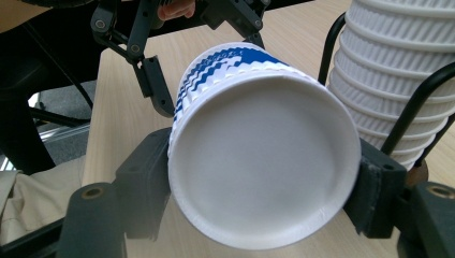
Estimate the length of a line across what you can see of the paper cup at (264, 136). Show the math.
True size ~ 5.8 cm
Edges: (208, 235), (302, 72)
Size in pixels = sqrt((302 - 208)**2 + (235 - 72)**2) = 188 px
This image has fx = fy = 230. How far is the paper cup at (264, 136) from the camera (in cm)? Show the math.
Distance from the camera = focal length * true size / size in pixels = 230 * 5.8 / 188 = 7.1 cm
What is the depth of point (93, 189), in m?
0.06
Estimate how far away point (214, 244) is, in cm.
18.3
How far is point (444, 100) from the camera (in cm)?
12.7
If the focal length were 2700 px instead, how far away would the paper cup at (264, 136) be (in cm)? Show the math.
Distance from the camera = focal length * true size / size in pixels = 2700 * 5.8 / 188 = 83.3 cm
